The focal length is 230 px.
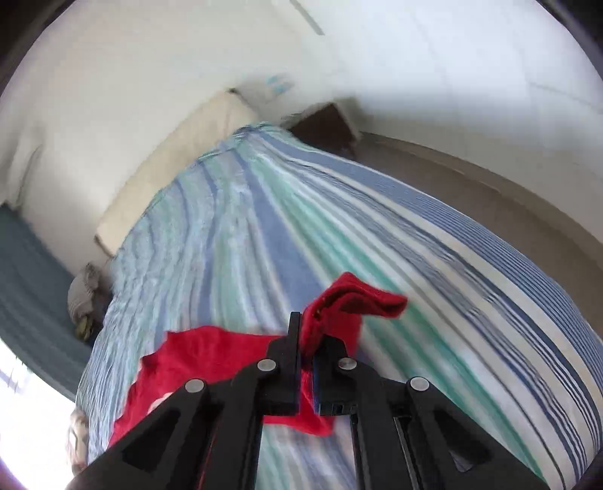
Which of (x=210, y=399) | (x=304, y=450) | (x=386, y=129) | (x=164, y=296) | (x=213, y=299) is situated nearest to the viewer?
(x=210, y=399)

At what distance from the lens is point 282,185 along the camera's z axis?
0.604 metres

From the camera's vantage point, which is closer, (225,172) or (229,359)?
(229,359)

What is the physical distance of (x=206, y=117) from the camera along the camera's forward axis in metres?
1.239

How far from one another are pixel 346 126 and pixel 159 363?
161.2 centimetres

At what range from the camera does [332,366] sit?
79mm

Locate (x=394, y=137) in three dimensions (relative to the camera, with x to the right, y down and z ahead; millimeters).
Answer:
(609, -824, 1322)

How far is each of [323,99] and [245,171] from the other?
3.518ft

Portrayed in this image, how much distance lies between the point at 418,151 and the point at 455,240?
4.113 feet

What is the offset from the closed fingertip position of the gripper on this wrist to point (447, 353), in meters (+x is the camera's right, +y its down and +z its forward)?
(0.127, 0.047, 0.036)

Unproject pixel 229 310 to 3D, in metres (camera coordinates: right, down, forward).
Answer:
(-0.130, 0.091, 0.386)

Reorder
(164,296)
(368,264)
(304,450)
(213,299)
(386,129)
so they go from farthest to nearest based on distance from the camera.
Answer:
1. (386,129)
2. (164,296)
3. (213,299)
4. (368,264)
5. (304,450)

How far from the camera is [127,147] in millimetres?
1244

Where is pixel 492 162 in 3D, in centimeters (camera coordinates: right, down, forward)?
(81.4, -41.8, 68.5)

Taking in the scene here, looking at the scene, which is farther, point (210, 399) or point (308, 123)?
point (308, 123)

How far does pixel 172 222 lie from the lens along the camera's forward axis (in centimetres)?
117.6

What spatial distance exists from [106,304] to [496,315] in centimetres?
265.7

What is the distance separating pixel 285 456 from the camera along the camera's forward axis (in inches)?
7.15

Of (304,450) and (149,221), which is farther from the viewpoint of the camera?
(149,221)

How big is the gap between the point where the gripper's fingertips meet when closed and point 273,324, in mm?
192

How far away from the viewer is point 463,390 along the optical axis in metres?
0.136

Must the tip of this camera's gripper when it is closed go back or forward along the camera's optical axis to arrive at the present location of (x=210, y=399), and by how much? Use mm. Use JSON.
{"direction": "back", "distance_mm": 66}

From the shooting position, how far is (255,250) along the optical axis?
45.9 cm

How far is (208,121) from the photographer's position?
1.251 m

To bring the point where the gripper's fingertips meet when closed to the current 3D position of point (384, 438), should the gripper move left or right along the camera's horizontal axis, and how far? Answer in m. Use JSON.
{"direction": "right", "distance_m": 0.020}

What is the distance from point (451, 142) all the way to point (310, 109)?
1.018 meters

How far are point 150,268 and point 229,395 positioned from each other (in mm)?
1249
